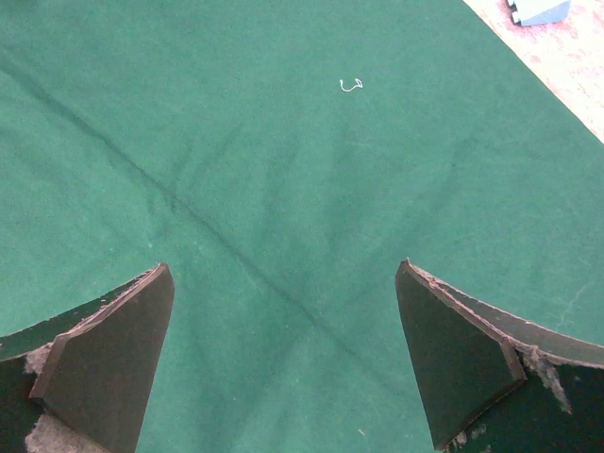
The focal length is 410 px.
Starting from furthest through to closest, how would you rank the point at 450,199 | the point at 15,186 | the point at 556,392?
the point at 450,199, the point at 15,186, the point at 556,392

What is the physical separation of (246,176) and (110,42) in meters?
0.13

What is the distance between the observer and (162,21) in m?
0.28

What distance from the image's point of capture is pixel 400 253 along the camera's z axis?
0.31 meters

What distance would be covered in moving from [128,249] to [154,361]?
0.480 ft

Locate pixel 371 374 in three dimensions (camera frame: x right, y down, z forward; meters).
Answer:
(0.049, 0.105, 0.291)

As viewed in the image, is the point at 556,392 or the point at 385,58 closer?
the point at 556,392

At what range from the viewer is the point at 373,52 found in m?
0.33

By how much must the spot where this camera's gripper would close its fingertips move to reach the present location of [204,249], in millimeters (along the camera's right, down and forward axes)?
(-58, -2, 120)

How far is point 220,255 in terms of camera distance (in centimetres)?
27.2

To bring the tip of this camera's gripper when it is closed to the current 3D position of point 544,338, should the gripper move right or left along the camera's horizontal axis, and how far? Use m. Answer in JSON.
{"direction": "right", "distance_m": 0.055}

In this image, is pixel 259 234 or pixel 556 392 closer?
pixel 556 392

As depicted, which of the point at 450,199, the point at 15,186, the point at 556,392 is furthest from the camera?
the point at 450,199

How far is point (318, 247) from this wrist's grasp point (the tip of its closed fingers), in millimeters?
144

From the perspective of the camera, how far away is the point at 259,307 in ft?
0.90

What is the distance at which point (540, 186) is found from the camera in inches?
14.00

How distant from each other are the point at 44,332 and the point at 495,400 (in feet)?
0.30

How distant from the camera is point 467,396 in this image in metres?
0.09

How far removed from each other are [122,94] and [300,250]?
160 millimetres

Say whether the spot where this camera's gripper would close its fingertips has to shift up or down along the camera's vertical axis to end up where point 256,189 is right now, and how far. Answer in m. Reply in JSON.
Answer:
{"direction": "up", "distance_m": 0.043}

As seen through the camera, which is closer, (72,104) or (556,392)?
(556,392)

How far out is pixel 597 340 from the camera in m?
0.35

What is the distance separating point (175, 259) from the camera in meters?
0.26

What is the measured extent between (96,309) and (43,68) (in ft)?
0.76

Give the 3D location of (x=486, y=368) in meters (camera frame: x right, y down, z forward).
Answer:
(0.038, 0.029, 0.084)

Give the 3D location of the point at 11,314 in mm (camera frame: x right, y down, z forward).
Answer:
(-172, 52, 233)

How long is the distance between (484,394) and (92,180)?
25.1 centimetres
